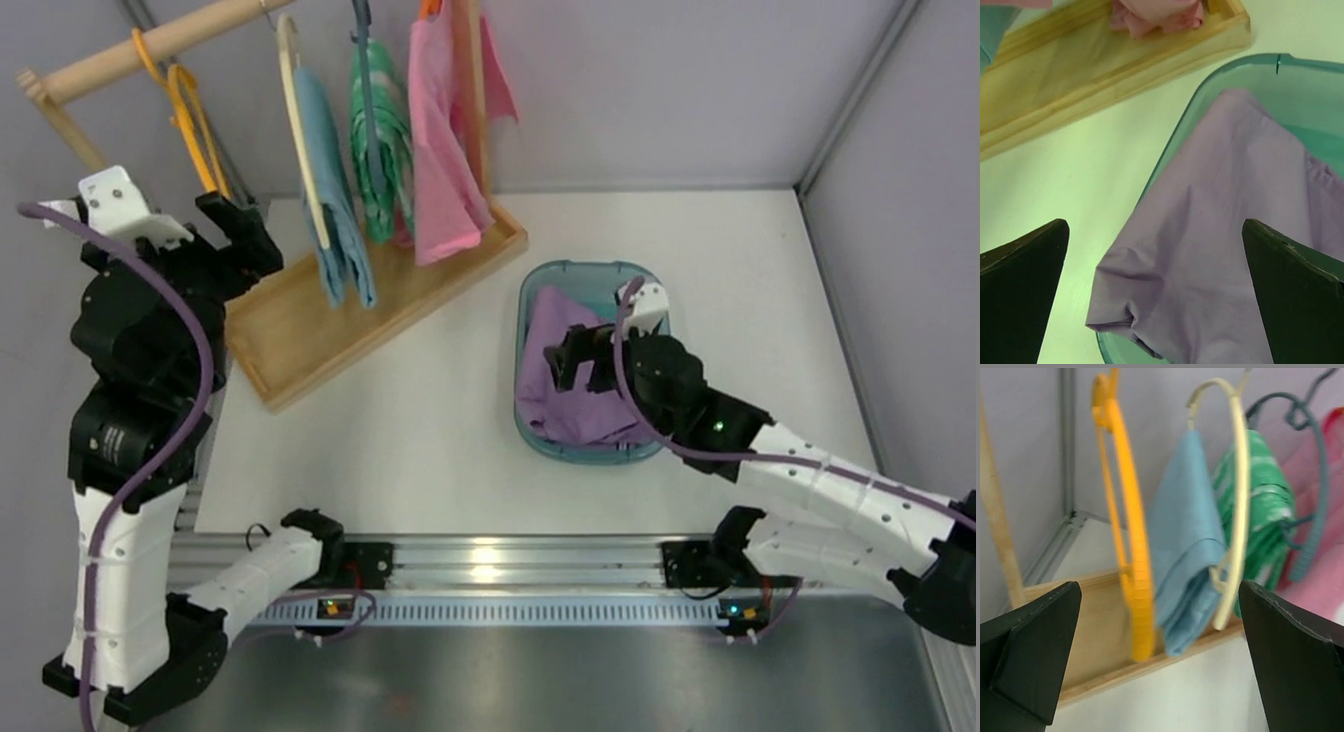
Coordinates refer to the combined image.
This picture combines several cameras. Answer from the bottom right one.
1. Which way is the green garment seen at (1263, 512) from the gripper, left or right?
right
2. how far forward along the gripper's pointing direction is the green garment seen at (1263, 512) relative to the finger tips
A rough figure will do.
~20 cm
